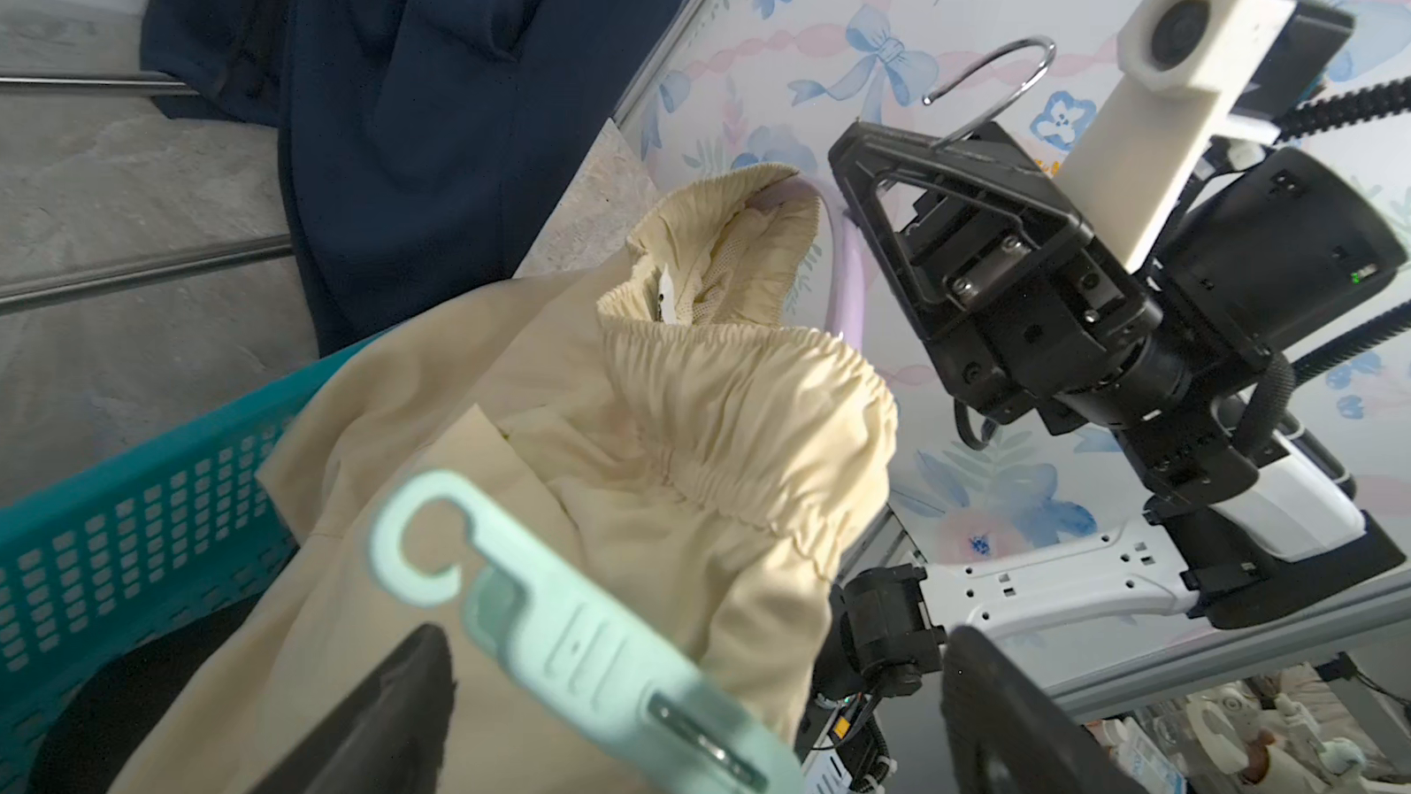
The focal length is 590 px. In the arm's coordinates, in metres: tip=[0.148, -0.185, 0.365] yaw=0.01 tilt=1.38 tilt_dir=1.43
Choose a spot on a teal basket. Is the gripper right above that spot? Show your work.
Teal basket: at (4, 608)
Spot straight below the gripper: below the picture
Offset right in the picture ≈ -0.138 m
Offset up in the picture ≈ 0.070 m
Picture right, in the arm's axes = (cos(yaw), sin(yaw)) = (cos(0.01), sin(0.01)) = (1.000, 0.010)
Picture up, in the arm's axes = (-sin(yaw), cos(yaw)) = (-0.010, 1.000)
Move = offset right * picture right + offset up * picture up = -0.138 * (1.000, 0.010) + 0.070 * (-0.010, 1.000) = (-0.139, 0.069) m
Goal = tip + move = (0.148, -0.185) + (-0.139, 0.069) = (0.009, -0.116) m
Distance to move = sqrt((-0.139)^2 + 0.069^2) = 0.155 m
Lined up (within 0.02 m)? 0.155 >= 0.02, so no
